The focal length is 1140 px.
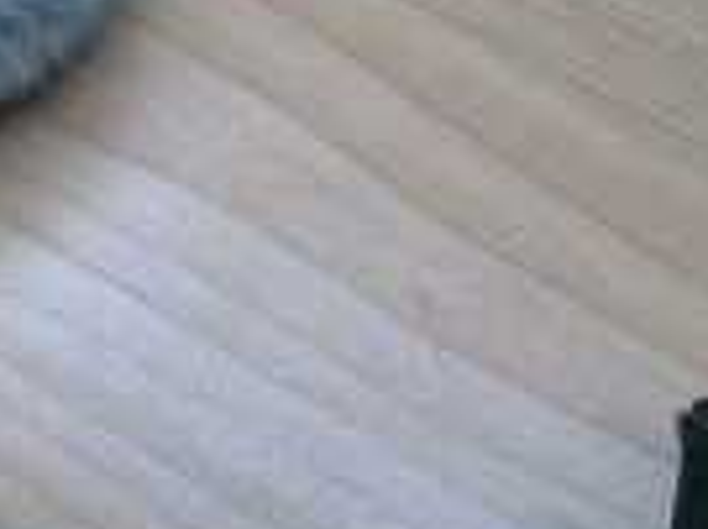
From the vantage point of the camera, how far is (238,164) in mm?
133

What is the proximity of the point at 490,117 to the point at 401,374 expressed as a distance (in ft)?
0.124

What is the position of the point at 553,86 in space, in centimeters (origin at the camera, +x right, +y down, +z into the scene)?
(2.3, -2.1, 14.6)

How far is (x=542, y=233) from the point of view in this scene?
13.3 centimetres

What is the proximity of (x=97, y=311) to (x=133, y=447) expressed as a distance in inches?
0.66

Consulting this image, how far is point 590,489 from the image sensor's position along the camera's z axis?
0.115 meters

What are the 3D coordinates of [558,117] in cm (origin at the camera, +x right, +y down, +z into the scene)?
(2.3, -1.7, 14.3)

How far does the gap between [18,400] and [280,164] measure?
1.65 inches

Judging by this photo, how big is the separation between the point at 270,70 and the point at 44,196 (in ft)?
0.108

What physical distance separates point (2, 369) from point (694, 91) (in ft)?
0.294

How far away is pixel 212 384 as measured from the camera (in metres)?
0.116

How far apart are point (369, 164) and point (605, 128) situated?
1.14 inches

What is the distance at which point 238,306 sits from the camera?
122mm

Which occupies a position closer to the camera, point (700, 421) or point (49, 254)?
point (700, 421)

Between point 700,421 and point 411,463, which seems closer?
point 700,421

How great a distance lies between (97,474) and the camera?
0.354 feet

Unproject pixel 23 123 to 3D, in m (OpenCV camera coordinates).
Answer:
(-0.039, -0.017, 0.133)

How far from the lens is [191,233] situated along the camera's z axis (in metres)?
0.127

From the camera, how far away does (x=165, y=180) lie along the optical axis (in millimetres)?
130

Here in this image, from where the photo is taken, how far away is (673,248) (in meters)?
0.134
